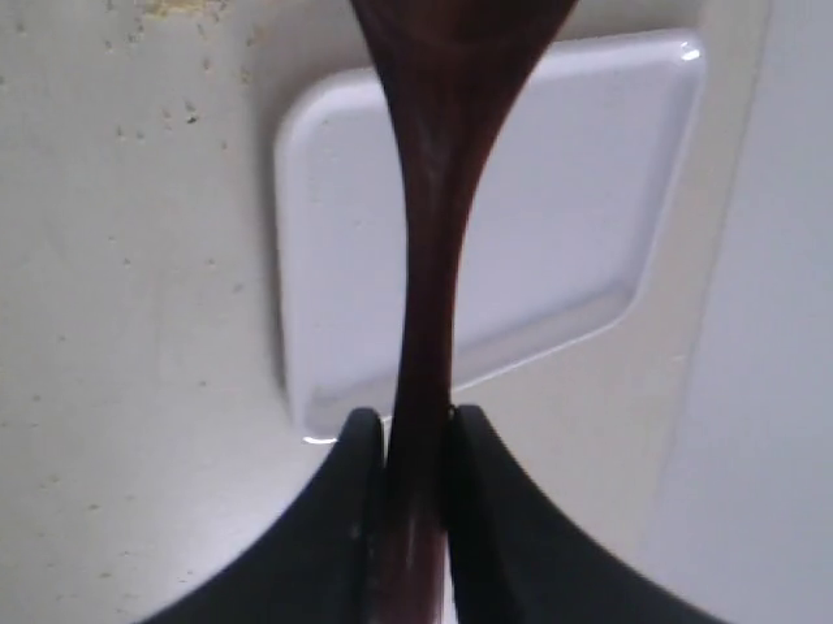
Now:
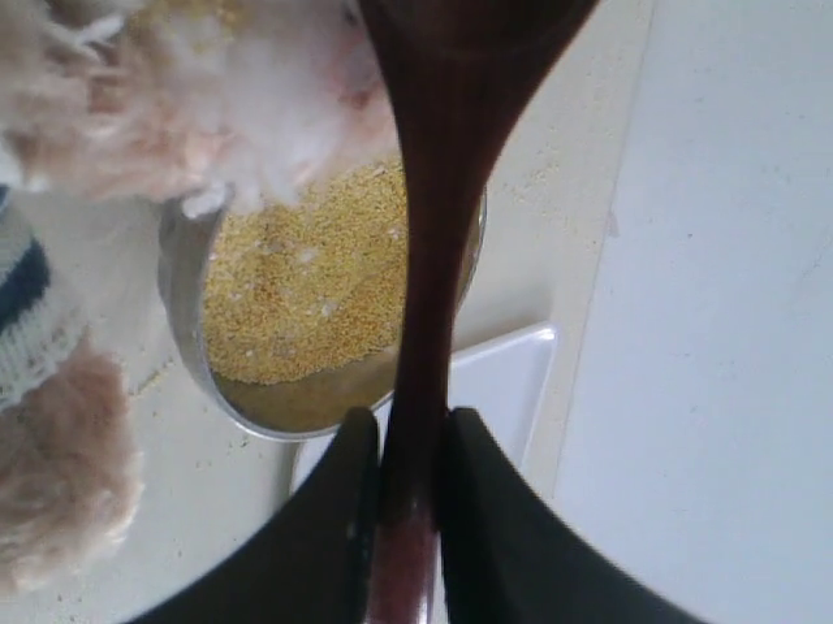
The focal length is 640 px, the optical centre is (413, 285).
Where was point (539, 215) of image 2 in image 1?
out of view
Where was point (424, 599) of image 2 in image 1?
moved
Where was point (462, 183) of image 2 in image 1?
moved
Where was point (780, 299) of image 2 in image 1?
out of view
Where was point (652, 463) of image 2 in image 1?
out of view
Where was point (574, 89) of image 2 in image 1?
out of view
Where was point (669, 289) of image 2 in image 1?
out of view
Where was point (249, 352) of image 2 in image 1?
out of view
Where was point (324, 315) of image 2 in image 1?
out of view
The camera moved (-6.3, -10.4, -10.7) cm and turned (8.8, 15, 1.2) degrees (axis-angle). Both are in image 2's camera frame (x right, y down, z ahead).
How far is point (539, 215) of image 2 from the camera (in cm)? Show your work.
Same point in image 1: out of view, so can't triangulate
Estimated depth ≈ 44.6 cm
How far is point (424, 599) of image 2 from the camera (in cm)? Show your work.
Same point in image 1: it moved, so can't triangulate
Estimated depth ≈ 10.8 cm
